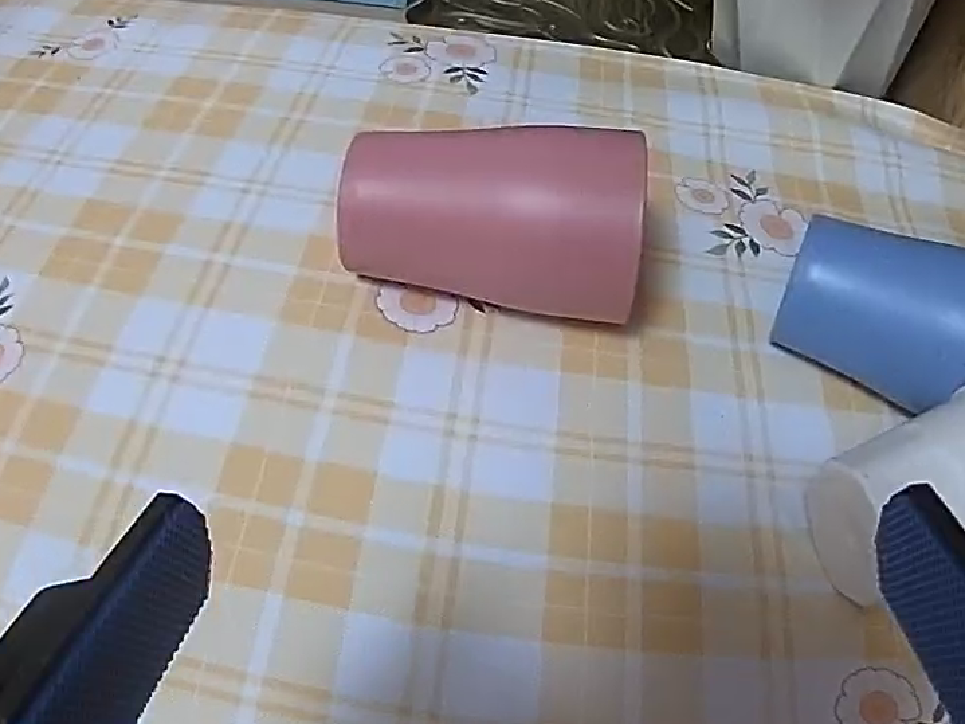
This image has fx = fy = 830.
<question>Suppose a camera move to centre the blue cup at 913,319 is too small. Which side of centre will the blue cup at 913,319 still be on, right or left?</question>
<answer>Right</answer>
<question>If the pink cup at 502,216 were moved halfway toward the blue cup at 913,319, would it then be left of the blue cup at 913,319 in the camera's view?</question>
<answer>Yes</answer>
